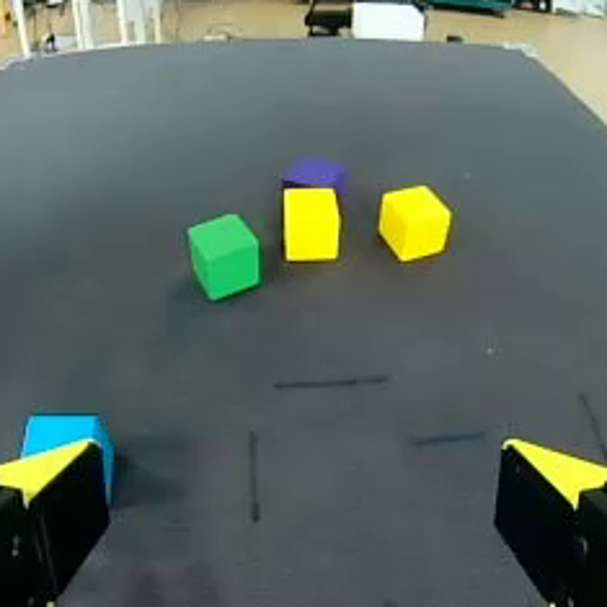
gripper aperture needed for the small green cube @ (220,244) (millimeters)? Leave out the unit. 35
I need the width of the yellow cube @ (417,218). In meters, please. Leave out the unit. 0.040
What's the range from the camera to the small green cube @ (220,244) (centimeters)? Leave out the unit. 28.5
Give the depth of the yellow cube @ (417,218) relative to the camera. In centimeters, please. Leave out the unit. 30.8
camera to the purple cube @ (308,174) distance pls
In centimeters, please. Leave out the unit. 33.9
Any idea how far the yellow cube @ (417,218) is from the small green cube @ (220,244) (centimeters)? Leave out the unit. 11.1
